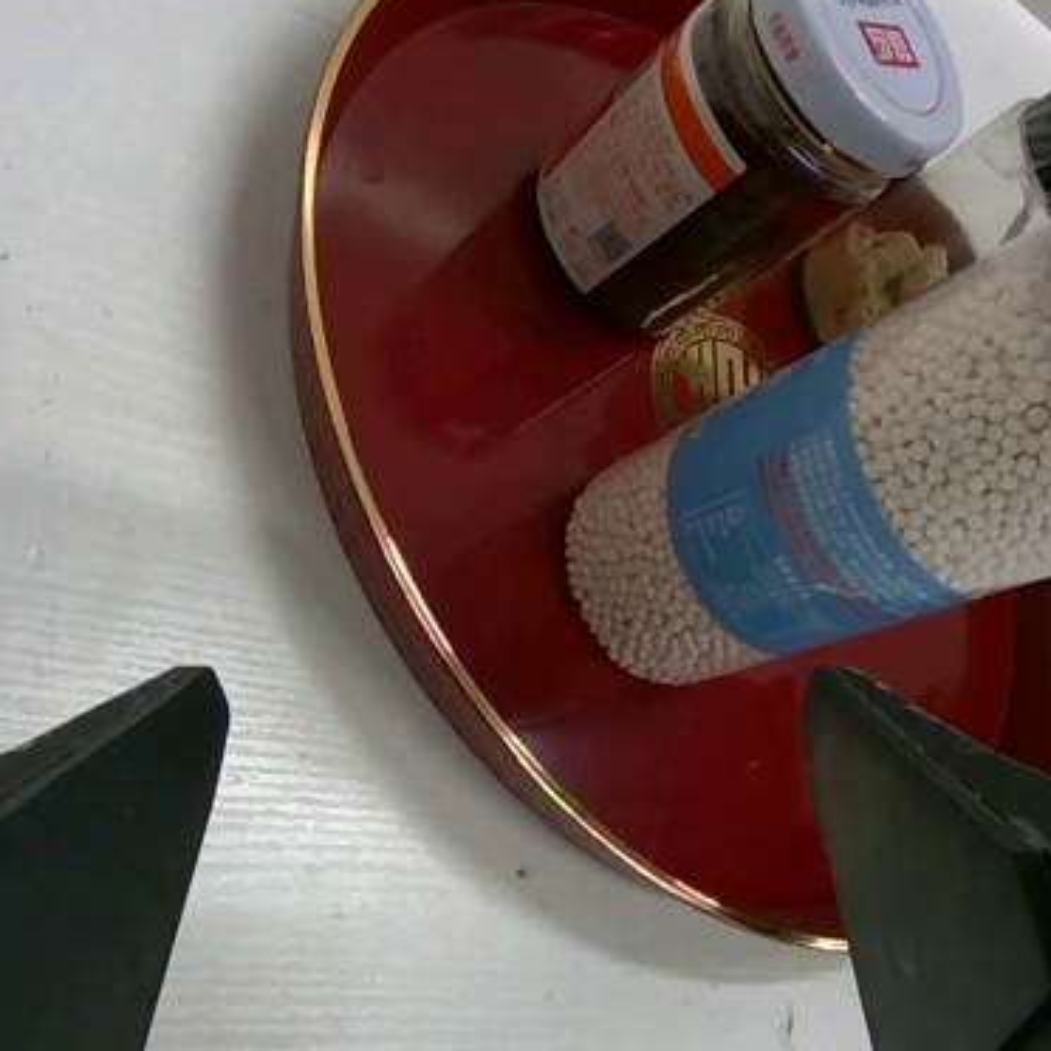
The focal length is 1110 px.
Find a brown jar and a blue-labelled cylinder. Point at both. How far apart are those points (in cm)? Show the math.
Brown jar: pixel (721, 131), depth ≈ 24.6 cm
Blue-labelled cylinder: pixel (902, 470), depth ≈ 19.4 cm
Gap in the image plane ≈ 8.4 cm
Depth gap = 24.6 − 19.4 = 5.2 cm
Distance = √(gap in the image plane² + depth gap²) = √(8.4² + 5.2²) = 9.9 cm
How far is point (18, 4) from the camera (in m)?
0.229
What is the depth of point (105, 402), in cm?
21.5
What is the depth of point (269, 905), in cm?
20.4
